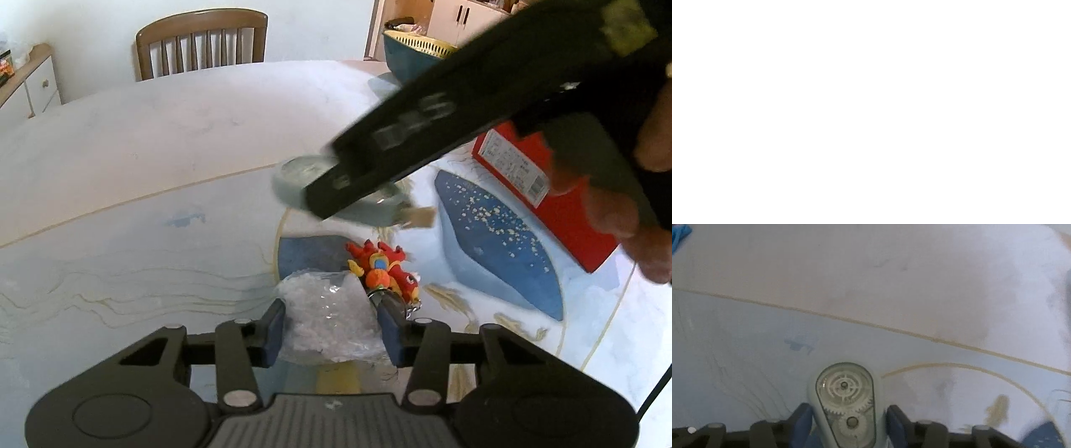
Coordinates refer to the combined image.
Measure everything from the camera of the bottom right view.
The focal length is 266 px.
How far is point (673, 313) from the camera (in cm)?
32.9
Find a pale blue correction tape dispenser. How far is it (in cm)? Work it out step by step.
Position in the image: (846, 407)
Opposite edges: (816, 423), (882, 405)
Span in pixels = √((882 − 816)² + (423 − 405)²) = 68 px
Actual span ≈ 3.5 cm
Distance from the camera = focal length × actual span ÷ span in pixels = 266 × 3.5 ÷ 68 = 13.7 cm
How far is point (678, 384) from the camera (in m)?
0.26
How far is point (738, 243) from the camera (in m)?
0.40
